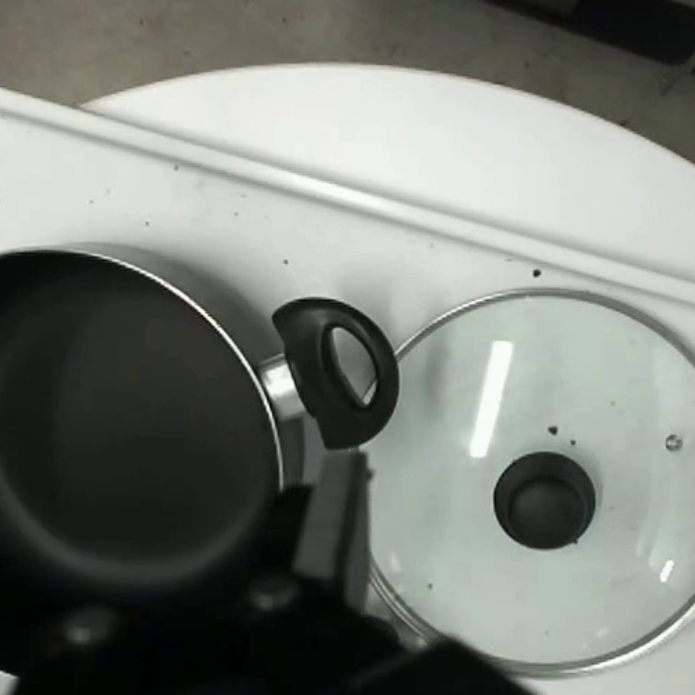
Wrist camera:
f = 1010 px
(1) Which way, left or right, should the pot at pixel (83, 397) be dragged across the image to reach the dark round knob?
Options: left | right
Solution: right
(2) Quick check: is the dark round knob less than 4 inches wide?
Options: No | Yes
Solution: Yes
